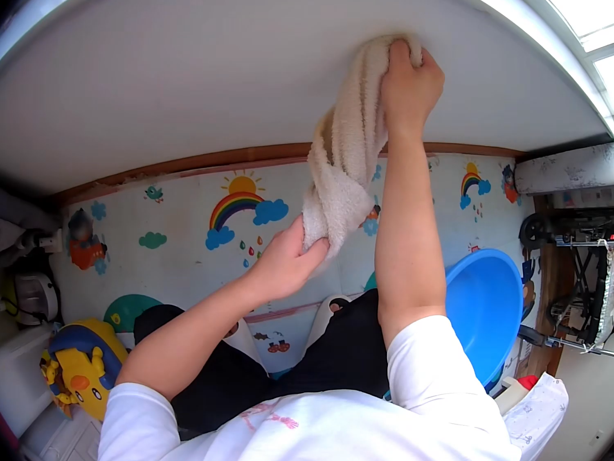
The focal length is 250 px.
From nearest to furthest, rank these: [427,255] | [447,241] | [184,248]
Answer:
[427,255]
[184,248]
[447,241]

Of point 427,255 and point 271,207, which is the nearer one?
point 427,255

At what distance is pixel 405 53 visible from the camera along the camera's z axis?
201mm

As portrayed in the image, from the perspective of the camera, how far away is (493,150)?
0.763 metres

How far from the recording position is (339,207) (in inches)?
11.16

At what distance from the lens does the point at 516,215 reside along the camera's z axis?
34.80 inches

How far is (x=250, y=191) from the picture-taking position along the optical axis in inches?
25.57

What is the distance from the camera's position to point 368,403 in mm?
211

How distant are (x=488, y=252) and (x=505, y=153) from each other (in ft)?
1.720

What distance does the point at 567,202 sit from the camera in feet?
2.898

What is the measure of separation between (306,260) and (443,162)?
74.5 centimetres

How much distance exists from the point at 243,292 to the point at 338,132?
212 millimetres

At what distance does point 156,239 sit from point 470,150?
1084 mm

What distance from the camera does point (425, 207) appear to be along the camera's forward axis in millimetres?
249

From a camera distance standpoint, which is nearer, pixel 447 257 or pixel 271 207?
pixel 271 207

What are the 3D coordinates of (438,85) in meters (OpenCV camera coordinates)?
(0.136, -0.155, 0.206)

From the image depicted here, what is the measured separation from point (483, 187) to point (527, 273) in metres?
0.572

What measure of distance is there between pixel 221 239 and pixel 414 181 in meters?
0.516

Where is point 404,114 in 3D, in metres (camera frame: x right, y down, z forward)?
(0.096, -0.117, 0.219)

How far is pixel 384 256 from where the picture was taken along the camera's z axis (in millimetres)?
288

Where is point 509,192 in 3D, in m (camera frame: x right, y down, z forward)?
(0.934, -0.178, 0.870)

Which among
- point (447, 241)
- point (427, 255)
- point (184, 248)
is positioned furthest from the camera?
point (447, 241)

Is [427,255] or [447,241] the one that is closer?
[427,255]
